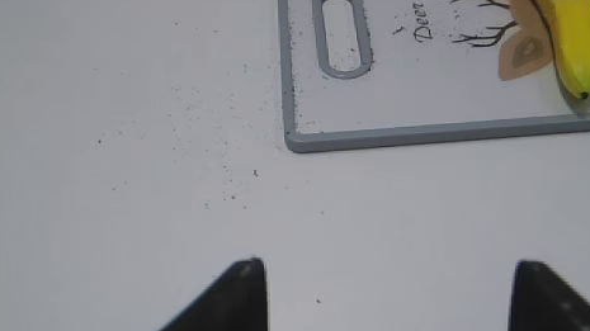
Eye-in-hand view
Input: The cutting board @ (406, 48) — how far ahead of the fingertips along the approach axis? Round it.
Output: 37 cm.
Input: What side-to-side motion aligns the claw with the cutting board? Round it.
Output: Right by 2 cm.
